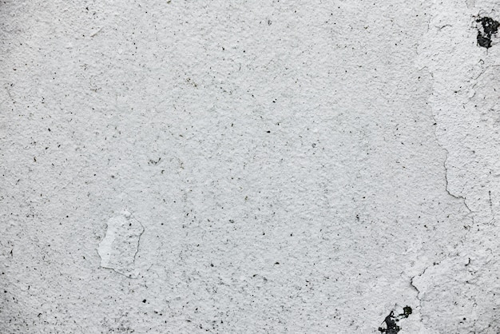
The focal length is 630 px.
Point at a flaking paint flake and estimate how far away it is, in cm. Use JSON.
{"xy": [121, 244], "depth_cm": 76.5}
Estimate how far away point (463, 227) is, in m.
0.766
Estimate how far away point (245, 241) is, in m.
0.767
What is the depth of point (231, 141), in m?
0.773
